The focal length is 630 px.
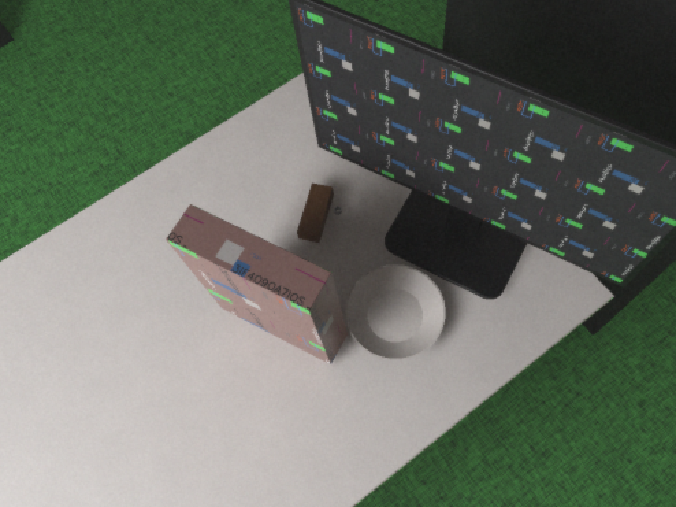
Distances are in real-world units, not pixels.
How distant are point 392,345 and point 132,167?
1341 millimetres

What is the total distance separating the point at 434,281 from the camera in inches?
40.99

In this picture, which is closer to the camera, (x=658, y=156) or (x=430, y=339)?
(x=658, y=156)

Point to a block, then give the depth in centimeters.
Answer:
(315,213), 108.0 centimeters

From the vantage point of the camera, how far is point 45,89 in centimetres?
218.6

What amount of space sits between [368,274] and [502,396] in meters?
0.816

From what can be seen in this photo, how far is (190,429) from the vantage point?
3.212ft

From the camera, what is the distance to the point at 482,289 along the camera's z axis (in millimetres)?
1018

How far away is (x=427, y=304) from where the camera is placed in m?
1.017

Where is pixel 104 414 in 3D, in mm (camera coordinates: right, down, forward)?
(-367, 254, 1000)

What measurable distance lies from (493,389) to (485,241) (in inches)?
9.82

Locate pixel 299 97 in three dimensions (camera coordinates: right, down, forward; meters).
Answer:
(-0.073, -0.295, 1.210)

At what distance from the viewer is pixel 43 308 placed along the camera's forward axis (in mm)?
1081

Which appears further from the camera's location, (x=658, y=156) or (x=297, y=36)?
(x=297, y=36)

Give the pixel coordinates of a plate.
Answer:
(394, 313)

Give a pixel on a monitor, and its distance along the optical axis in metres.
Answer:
(491, 158), 0.817 metres

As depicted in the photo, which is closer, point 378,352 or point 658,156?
point 658,156

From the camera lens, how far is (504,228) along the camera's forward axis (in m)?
0.956

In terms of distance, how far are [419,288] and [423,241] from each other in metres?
0.085

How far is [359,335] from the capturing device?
0.997m

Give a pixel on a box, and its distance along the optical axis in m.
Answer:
(262,282), 0.766 m
